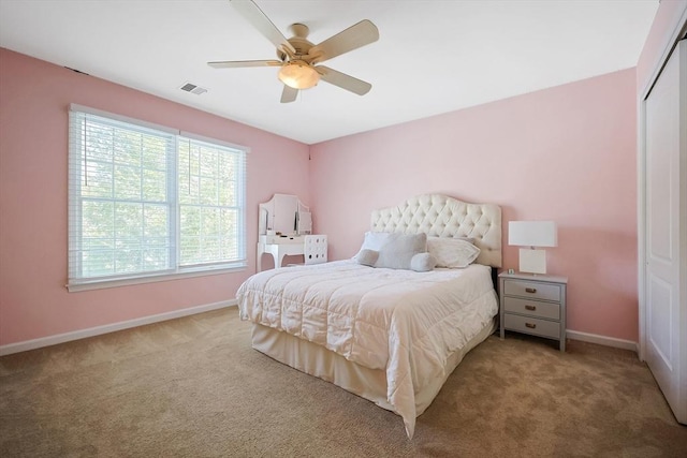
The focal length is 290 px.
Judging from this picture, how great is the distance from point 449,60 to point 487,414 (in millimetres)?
2792

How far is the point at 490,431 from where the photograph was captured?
64.4 inches

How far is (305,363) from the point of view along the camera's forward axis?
2.30 meters

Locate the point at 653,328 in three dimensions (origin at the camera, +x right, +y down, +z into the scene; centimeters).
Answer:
(238, 77, 226)

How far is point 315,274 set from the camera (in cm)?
266

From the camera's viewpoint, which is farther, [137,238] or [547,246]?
[137,238]

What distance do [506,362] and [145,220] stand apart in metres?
4.01

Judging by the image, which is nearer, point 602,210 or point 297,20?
point 297,20

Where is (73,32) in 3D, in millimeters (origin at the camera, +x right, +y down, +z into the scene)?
(-2154, -1567, 2348)

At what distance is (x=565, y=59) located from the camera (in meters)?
2.63

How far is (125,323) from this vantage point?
10.7 feet

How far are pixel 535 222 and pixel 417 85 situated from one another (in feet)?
6.02

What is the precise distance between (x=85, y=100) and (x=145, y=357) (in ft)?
8.69

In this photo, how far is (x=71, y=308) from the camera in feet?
9.60

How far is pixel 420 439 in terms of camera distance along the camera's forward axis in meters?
1.58

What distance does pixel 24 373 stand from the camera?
88.6 inches

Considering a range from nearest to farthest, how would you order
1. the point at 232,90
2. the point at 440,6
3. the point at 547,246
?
the point at 440,6, the point at 547,246, the point at 232,90

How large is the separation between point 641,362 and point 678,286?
3.91 feet

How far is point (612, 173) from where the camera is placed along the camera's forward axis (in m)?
2.83

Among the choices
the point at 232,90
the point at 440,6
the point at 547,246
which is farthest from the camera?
the point at 232,90

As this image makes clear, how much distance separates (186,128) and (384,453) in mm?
4020

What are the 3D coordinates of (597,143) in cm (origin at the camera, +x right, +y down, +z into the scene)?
(249, -84, 289)

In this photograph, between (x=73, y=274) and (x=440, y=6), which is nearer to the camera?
(x=440, y=6)
